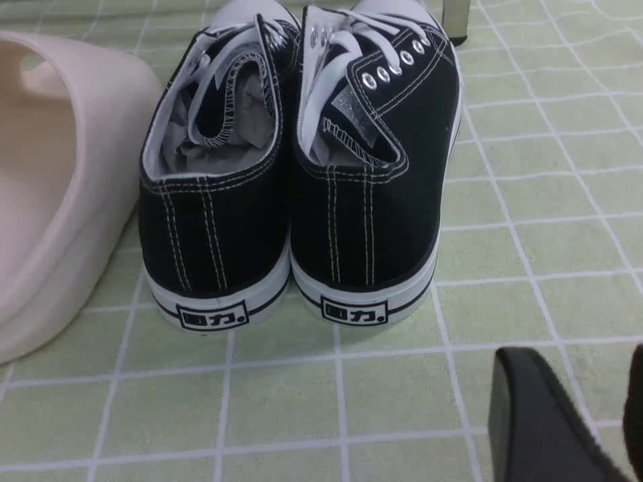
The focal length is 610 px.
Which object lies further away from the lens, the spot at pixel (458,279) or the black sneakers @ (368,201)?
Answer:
the spot at pixel (458,279)
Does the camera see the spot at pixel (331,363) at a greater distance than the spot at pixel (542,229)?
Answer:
no
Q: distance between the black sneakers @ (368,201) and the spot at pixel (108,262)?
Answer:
15.9 centimeters
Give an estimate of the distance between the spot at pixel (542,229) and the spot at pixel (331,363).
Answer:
13.9 centimeters
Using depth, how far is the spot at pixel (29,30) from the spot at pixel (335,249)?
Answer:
43.6 centimeters
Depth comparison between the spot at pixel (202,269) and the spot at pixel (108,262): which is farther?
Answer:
the spot at pixel (108,262)
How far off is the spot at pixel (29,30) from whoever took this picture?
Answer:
54.7 centimeters
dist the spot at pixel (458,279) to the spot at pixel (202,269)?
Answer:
12.5 centimeters
